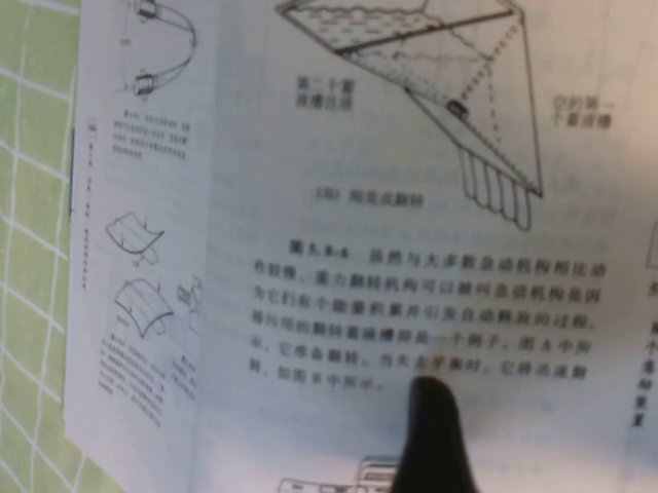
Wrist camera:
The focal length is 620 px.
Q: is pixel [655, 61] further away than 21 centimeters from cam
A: nope
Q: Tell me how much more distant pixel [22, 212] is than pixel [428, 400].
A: approximately 20.1 centimeters
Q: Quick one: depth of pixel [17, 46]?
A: approximately 29.0 centimeters
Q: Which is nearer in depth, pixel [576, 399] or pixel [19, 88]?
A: pixel [576, 399]
